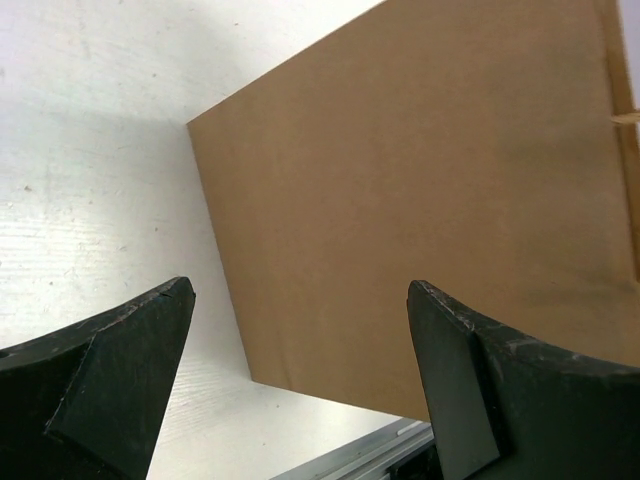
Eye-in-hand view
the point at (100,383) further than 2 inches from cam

yes

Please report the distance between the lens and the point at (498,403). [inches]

3.0 inches

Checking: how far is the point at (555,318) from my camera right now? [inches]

7.5 inches

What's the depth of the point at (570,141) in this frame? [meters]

0.172 meters

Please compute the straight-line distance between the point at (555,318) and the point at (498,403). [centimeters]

14.0 centimeters

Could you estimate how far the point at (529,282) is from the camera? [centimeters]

19.4 centimeters

